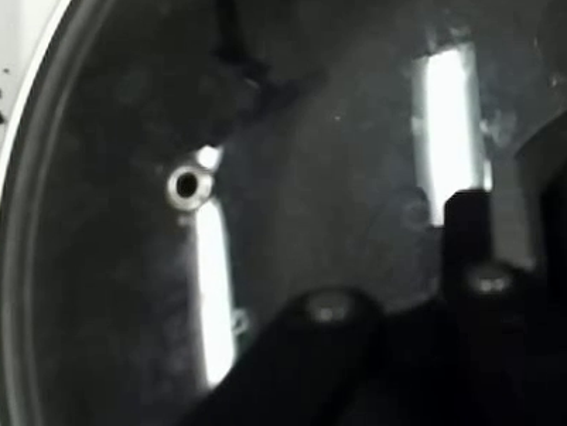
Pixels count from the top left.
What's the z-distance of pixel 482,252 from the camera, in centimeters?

Approx. 13.8 cm.

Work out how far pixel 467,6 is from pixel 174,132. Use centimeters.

Approx. 6.7 cm.

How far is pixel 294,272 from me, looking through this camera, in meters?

Approx. 0.216 m.

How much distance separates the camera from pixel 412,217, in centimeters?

Approx. 20.8 cm.

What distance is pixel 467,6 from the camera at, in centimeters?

Approx. 21.3 cm.

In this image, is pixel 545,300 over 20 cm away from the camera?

No.

